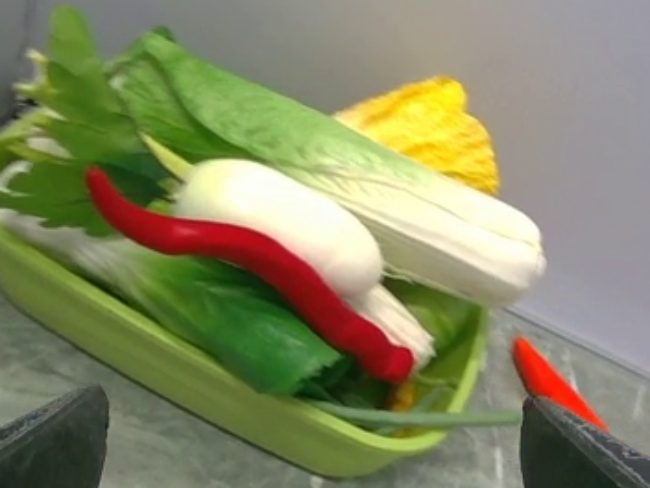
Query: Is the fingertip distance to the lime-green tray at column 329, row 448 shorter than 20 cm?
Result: no
